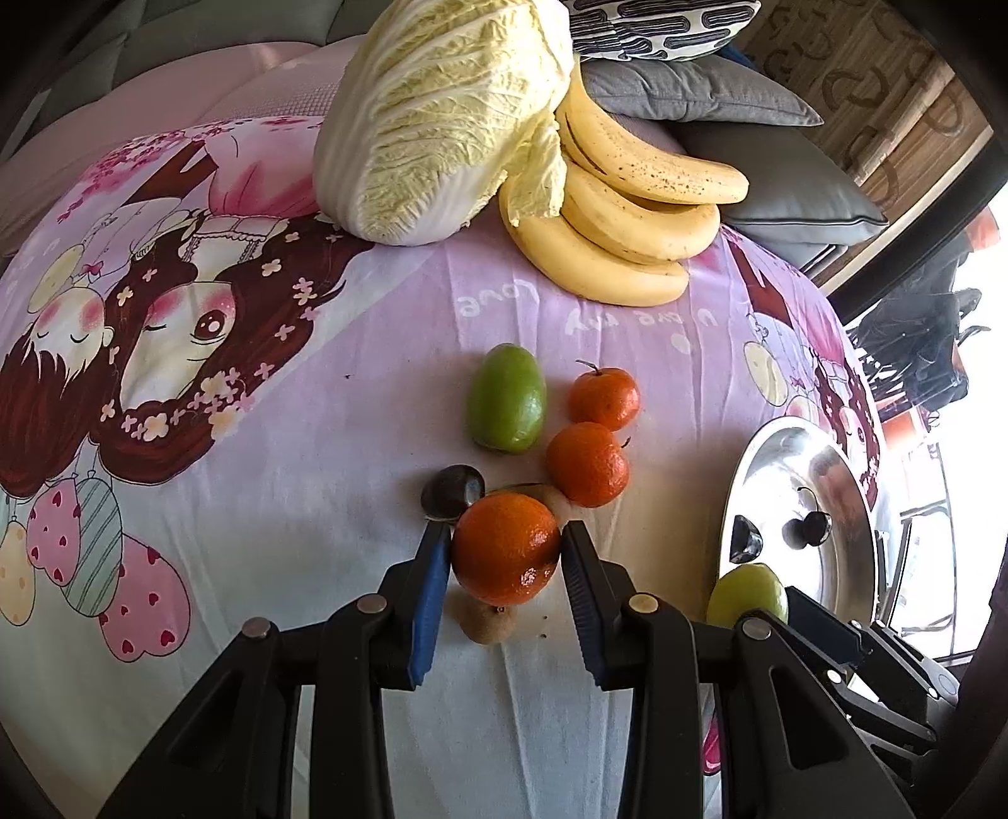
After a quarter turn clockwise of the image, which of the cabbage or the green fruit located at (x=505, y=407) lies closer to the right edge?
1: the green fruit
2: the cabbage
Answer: 2
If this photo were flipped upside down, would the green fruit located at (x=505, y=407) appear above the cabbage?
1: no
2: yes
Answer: 2
